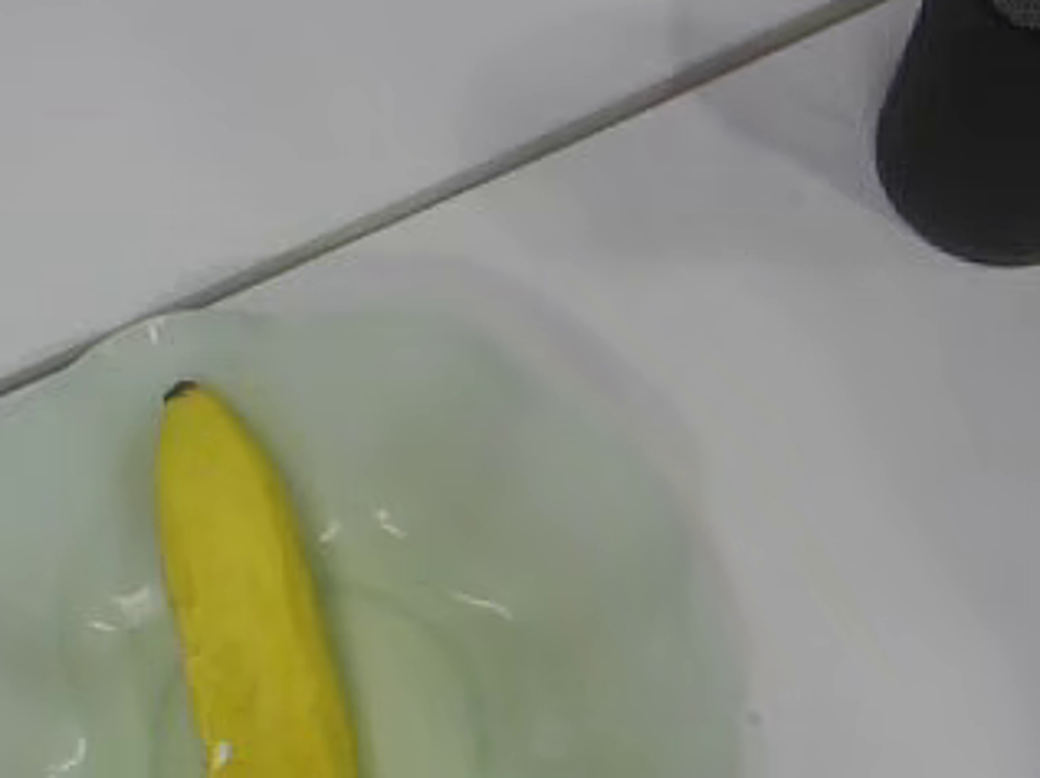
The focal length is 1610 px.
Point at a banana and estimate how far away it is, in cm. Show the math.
Position in the image: (264, 684)
Endpoints: (209, 759), (351, 733)
Size in the image = √((351 - 209)² + (759 - 733)²) = 144 px
Real size ≈ 3.6 cm
Distance = focal length × real size / size in the image = 1610 × 3.6 / 144 = 40.2 cm
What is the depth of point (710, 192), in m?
0.501
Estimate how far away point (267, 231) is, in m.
0.493
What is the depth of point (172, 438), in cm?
41.5
